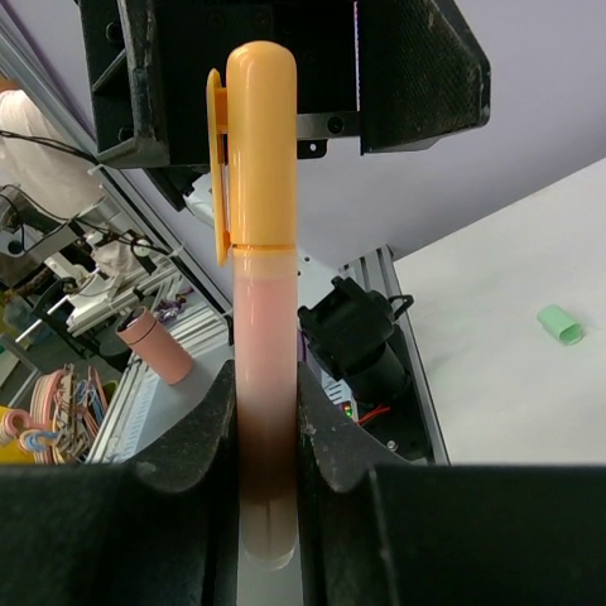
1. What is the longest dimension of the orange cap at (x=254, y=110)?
38 mm
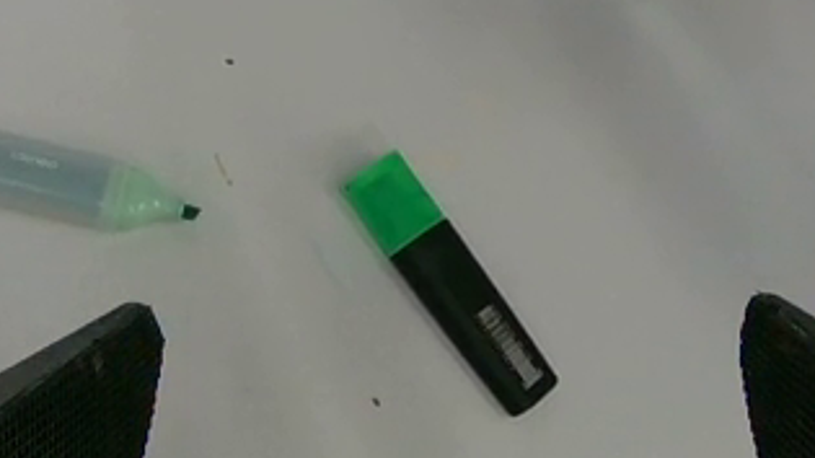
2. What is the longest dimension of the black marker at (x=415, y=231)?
103 mm
